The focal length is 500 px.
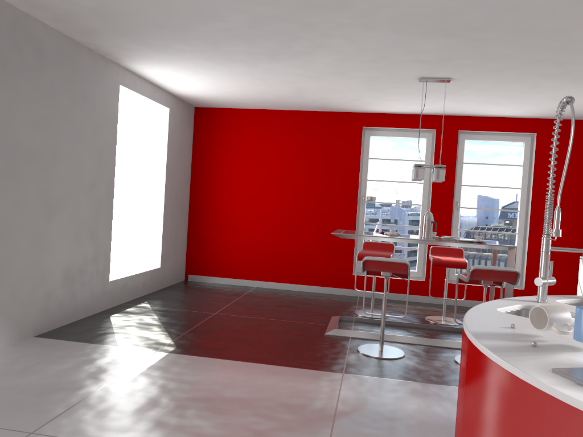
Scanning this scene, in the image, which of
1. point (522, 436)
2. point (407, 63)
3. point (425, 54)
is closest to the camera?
point (522, 436)

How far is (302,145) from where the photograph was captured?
286 inches

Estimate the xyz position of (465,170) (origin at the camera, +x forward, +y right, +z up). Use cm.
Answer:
(702, 242, 66)

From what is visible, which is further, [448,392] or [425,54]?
[425,54]

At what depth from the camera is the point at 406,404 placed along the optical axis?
330cm

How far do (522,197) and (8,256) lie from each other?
614 centimetres

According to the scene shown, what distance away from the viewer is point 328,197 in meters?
7.21

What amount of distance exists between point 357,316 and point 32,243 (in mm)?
3477

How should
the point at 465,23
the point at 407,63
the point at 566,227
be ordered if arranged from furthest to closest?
1. the point at 566,227
2. the point at 407,63
3. the point at 465,23

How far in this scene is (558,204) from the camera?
2.19 meters

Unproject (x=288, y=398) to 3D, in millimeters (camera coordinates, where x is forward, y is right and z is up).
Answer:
(3274, -20, -1165)

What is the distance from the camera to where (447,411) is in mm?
3226

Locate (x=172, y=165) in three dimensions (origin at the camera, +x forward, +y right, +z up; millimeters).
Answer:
(6870, -1615, 717)

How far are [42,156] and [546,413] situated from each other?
415 centimetres

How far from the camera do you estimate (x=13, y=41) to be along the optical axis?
379cm

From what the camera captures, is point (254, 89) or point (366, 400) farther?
point (254, 89)

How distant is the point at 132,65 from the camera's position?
5.29m

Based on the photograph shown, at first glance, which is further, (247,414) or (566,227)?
(566,227)

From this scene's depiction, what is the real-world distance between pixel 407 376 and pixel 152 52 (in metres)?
3.66

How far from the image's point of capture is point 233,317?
5392 millimetres

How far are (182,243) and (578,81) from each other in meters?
5.32

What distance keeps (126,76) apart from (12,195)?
2.11 m

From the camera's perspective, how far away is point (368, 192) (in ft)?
23.8
